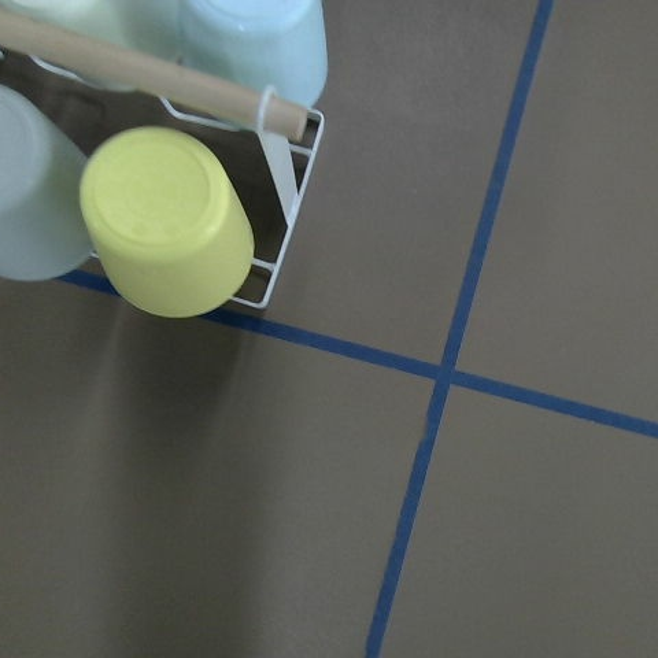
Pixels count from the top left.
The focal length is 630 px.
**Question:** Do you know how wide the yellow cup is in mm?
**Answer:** Around 58 mm

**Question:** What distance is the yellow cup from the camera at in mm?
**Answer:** Around 248 mm

